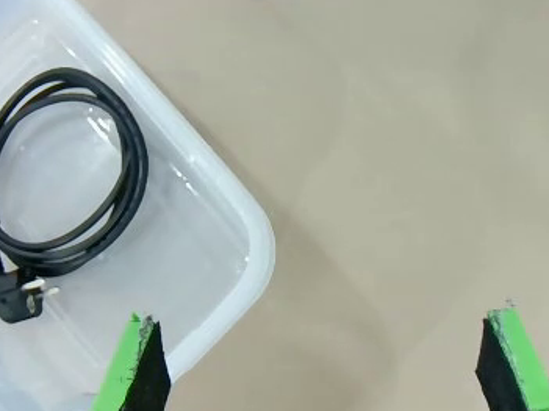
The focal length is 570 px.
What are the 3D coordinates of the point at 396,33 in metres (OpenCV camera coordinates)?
(0.091, -0.129, 0.404)

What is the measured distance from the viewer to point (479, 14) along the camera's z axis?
0.397 m

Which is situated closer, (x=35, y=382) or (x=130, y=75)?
(x=130, y=75)

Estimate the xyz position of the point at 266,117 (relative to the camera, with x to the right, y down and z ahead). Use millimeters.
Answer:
(-6, -63, 407)

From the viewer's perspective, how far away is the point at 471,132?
1.255ft

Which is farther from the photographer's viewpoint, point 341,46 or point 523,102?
point 341,46

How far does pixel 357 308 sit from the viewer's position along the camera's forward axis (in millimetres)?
373

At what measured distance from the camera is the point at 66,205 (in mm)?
416

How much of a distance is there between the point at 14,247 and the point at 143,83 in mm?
164

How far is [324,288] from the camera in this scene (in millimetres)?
379

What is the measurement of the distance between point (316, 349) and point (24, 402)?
204mm

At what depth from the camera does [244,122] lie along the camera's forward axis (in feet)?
1.342

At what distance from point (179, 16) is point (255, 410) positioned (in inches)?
12.01

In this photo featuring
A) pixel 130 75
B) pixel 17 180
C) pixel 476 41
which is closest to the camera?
pixel 130 75

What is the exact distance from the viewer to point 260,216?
0.934 ft

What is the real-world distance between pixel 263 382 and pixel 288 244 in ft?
0.316

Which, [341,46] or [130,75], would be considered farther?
[341,46]

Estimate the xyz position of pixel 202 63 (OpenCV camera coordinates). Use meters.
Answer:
(-0.056, -0.109, 0.423)

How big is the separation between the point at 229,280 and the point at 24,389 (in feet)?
0.555

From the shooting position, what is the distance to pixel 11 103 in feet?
1.302

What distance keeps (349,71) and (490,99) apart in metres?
0.106

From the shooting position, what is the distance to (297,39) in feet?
1.363

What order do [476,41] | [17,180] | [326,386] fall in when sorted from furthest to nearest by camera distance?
[17,180], [476,41], [326,386]
